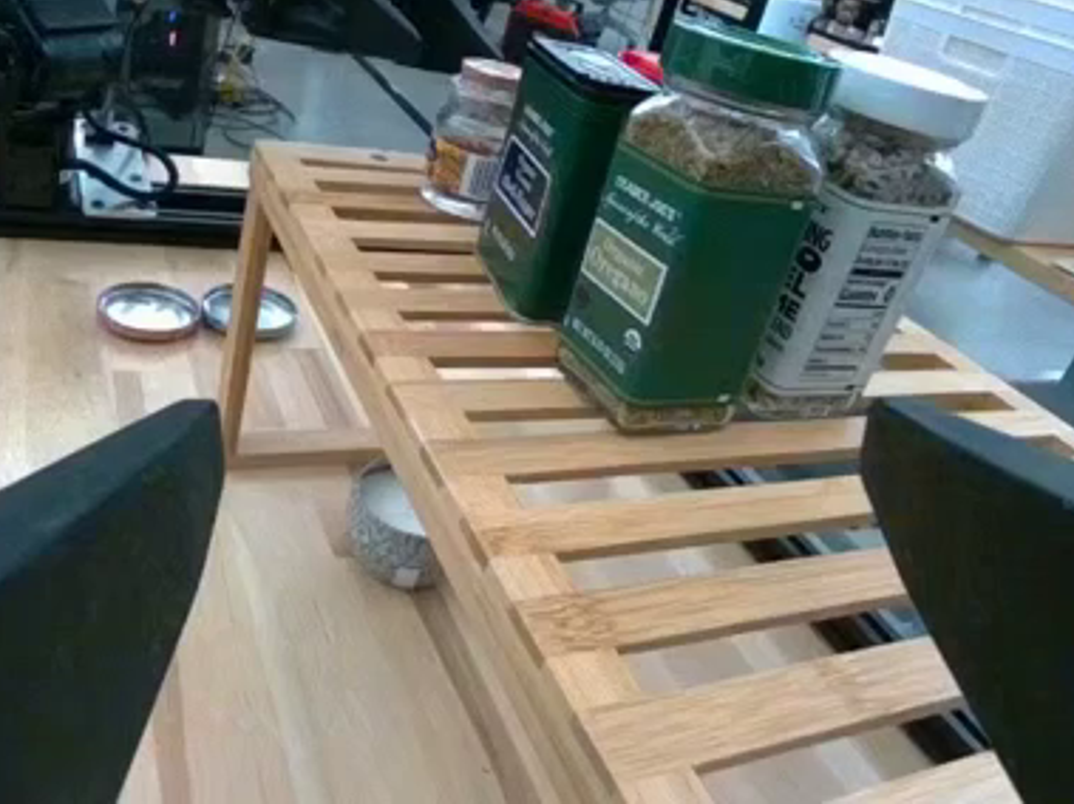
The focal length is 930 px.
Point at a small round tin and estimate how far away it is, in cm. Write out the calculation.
Location: (148, 312)
Edge pixels: (97, 312), (199, 312)
Apparent size = 199 - 97 = 102 px
Physical size ≈ 6.0 cm
Distance = focal length · physical size / apparent size = 930 · 6.0 / 102 = 54.7 cm
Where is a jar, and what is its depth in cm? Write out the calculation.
Location: (715, 179)
Edge pixels: (625, 429), (763, 37)
Apparent size = √((763 - 625)² + (429 - 37)²) = 416 px
Physical size ≈ 10.8 cm
Distance = focal length · physical size / apparent size = 930 · 10.8 / 416 = 24.1 cm
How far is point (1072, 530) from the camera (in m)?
0.076
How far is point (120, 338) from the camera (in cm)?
54.5
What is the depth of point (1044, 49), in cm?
99.3
